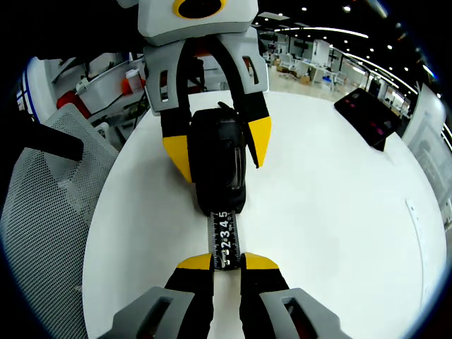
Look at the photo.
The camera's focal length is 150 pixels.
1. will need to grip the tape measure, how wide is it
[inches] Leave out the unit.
0.9
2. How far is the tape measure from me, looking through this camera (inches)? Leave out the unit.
5.3
